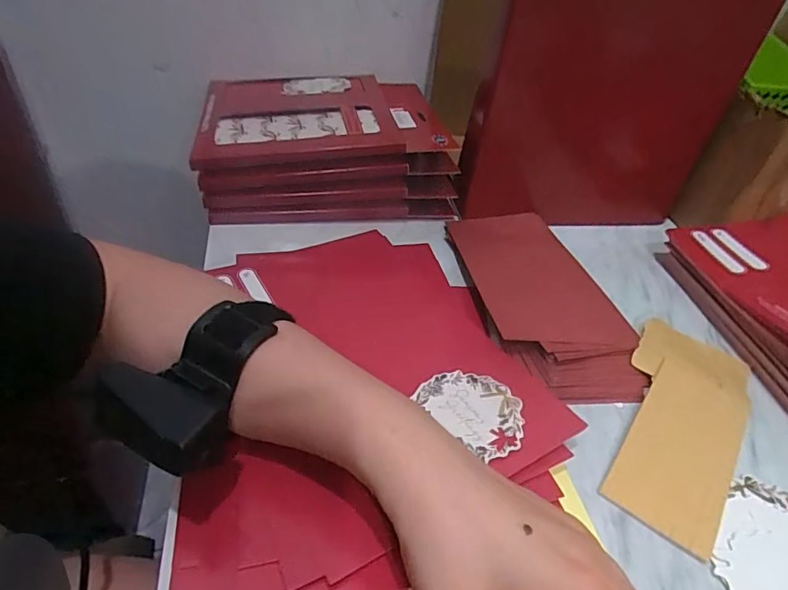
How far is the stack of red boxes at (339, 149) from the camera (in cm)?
51.7
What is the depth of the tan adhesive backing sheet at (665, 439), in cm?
33.6
